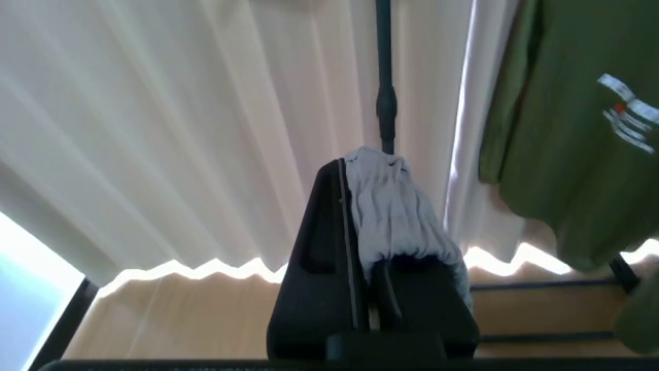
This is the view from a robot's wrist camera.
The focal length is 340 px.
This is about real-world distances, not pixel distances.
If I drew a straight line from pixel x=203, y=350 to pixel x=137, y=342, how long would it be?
27.7 centimeters.
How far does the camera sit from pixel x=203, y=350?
116.2 centimeters.
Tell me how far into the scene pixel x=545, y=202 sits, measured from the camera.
74.7 centimeters.
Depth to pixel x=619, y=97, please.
52.4 centimeters.
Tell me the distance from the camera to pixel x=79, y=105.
79.9 centimeters.
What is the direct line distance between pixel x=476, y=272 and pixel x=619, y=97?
77.5 centimeters.
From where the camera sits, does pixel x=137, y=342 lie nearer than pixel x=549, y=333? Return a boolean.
False
